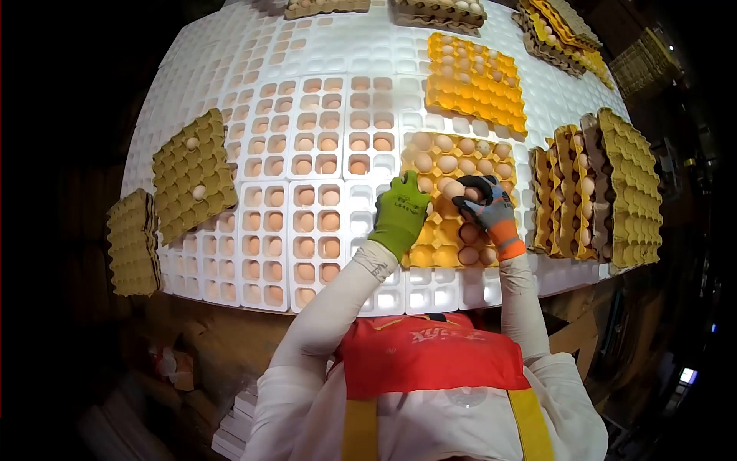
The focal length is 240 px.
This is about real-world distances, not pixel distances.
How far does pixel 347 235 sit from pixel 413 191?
17.9cm

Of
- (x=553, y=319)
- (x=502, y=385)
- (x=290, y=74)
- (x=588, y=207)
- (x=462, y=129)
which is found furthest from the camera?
(x=553, y=319)

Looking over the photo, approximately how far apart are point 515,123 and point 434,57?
0.29 meters

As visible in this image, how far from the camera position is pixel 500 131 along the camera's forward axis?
0.53m

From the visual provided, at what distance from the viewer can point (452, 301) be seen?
1.626 feet

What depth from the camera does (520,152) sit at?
20.92 inches

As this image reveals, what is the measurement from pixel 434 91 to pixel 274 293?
615 millimetres

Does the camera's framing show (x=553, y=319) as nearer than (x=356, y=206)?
No

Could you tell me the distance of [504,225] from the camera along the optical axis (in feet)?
1.08

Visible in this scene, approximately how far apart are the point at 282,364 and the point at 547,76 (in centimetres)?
112.1

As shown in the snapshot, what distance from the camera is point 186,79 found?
54.1 centimetres

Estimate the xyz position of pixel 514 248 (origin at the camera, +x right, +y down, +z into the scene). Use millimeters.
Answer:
(226, 38, 317)

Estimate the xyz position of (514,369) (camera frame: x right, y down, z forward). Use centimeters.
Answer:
(16.6, 16.8, 19.4)

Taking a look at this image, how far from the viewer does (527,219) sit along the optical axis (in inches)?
20.28

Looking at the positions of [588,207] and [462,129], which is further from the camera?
[462,129]

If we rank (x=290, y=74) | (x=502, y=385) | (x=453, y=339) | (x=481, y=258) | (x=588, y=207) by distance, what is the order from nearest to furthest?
(x=502, y=385) → (x=453, y=339) → (x=588, y=207) → (x=481, y=258) → (x=290, y=74)

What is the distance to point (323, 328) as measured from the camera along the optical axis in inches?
11.31

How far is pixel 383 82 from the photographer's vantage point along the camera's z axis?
0.53 meters

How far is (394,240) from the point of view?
0.36 meters

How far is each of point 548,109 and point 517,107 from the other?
7.94 inches

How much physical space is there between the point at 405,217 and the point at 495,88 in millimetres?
478

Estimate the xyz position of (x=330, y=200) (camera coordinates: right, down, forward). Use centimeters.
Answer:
(-9.5, -5.5, 55.9)

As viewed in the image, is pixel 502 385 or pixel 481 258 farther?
pixel 481 258
